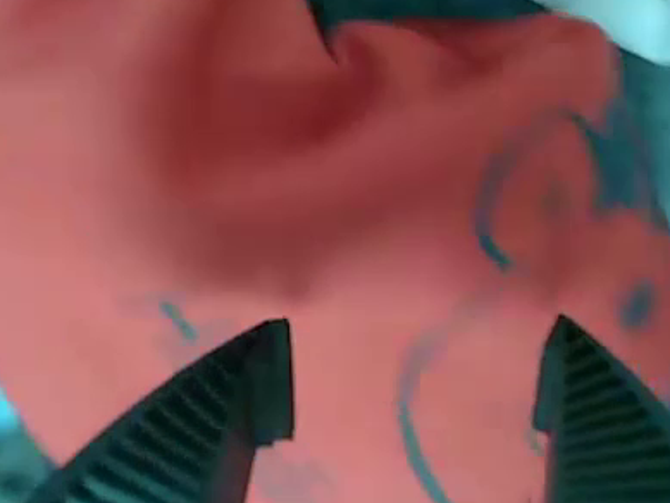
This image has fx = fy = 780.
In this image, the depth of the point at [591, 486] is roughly 4 in.
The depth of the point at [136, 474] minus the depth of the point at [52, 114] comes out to -2 in.
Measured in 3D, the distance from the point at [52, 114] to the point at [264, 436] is 3 in.
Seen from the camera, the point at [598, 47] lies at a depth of 7 in.
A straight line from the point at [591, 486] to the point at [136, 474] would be 2 in long.
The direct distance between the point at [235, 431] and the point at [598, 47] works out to 5 in.
